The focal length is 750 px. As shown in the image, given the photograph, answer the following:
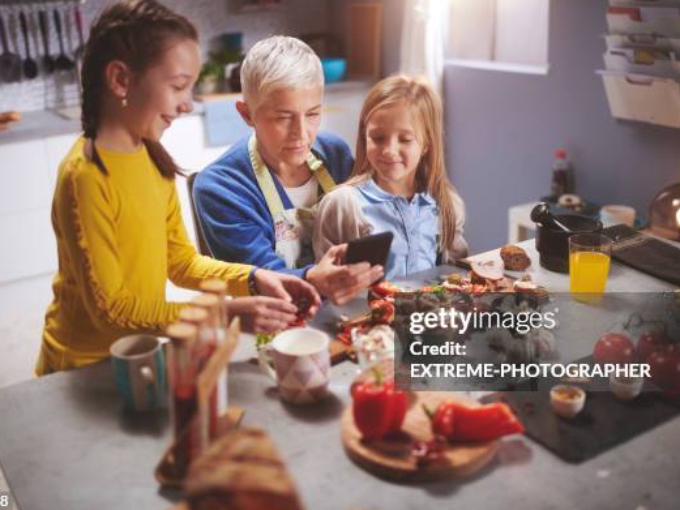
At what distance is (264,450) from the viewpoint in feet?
2.58

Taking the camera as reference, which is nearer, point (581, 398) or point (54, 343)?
point (581, 398)

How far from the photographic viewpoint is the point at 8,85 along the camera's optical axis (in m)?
3.83

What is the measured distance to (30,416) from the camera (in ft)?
4.07

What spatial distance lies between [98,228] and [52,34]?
2993 millimetres

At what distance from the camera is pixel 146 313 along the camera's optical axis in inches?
53.0

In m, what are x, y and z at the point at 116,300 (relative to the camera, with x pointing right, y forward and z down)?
(-0.39, 1.31, 0.08)

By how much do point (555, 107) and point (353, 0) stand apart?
1617mm

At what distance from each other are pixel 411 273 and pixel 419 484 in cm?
85

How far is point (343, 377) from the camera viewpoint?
1.33 meters

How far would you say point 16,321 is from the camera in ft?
11.5

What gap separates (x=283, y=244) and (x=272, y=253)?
0.07 meters

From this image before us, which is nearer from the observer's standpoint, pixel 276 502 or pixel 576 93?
pixel 276 502

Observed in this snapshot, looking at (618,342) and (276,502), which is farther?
(618,342)

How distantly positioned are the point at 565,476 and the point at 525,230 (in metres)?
2.24

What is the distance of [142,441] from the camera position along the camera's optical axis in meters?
1.16

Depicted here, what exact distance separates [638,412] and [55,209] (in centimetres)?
104

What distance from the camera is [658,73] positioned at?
2.77 metres

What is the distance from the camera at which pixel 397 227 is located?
189cm

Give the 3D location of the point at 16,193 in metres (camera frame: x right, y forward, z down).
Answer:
(-1.48, 3.40, -0.28)

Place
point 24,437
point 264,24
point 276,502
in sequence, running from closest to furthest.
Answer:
1. point 276,502
2. point 24,437
3. point 264,24

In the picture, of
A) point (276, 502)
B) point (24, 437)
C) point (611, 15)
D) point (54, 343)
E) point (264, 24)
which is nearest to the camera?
point (276, 502)

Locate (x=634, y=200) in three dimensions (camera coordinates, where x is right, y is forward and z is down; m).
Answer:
(1.20, 3.07, -0.22)
